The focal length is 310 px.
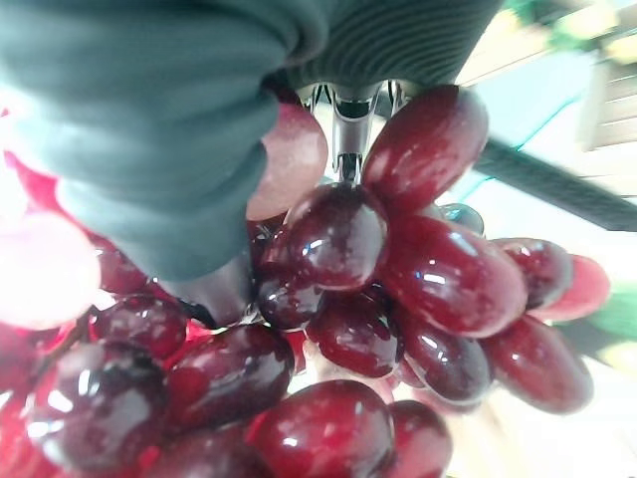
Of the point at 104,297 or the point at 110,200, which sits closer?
the point at 110,200

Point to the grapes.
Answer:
(398, 259)

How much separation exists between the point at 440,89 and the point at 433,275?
0.04m

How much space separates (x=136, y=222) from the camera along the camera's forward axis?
1.89 inches

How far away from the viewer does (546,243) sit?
0.07m

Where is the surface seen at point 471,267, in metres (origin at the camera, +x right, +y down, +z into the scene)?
(0.033, 0.003, 0.061)

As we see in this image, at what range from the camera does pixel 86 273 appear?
0.203 ft

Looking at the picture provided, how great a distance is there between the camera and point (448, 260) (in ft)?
0.21

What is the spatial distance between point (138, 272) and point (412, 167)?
0.221 ft

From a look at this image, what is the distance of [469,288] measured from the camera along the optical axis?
0.06m

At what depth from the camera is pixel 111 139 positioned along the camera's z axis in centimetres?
3.8

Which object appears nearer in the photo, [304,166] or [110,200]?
[110,200]

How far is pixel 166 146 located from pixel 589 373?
98mm

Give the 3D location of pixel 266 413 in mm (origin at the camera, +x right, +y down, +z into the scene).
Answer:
(-8, 35, 69)

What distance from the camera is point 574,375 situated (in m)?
0.07

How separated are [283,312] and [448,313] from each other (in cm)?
3.5

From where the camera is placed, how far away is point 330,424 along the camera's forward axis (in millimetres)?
61
